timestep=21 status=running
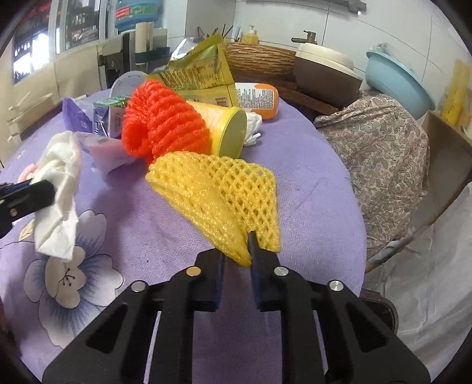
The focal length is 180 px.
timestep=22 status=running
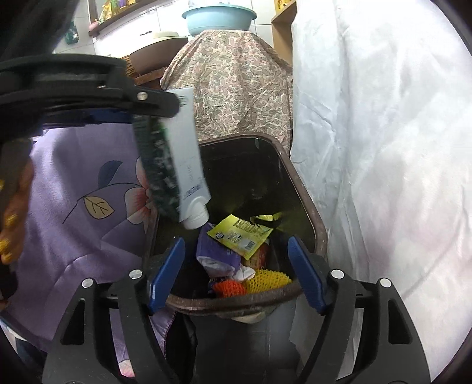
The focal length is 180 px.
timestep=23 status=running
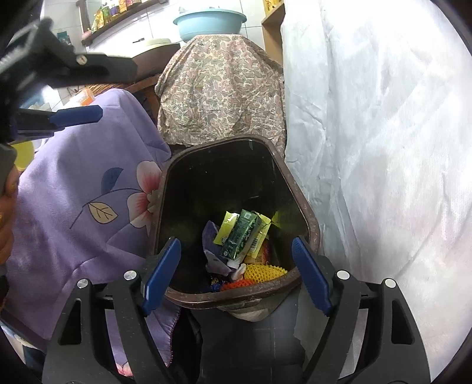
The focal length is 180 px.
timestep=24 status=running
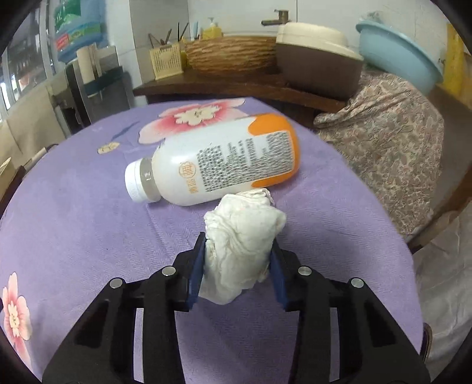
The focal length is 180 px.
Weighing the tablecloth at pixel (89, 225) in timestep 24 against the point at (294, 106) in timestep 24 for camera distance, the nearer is the tablecloth at pixel (89, 225) in timestep 24.
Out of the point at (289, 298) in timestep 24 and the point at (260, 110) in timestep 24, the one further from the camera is the point at (260, 110) in timestep 24.
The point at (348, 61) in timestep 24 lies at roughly 272 mm from the camera.
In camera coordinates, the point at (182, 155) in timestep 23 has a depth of 353 mm.
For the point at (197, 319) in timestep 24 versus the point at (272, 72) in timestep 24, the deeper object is the point at (272, 72) in timestep 24.
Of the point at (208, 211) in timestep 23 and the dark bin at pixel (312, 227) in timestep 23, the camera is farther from the point at (208, 211) in timestep 23.
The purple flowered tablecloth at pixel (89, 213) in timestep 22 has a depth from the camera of 168 mm.
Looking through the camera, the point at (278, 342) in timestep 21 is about 86 mm away.
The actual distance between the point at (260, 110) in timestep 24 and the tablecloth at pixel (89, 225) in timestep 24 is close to 259 mm.
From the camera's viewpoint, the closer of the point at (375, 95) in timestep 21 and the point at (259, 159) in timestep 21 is the point at (259, 159) in timestep 21.
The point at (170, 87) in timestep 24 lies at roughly 542 mm from the camera.
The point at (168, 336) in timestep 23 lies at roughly 189 mm from the camera.
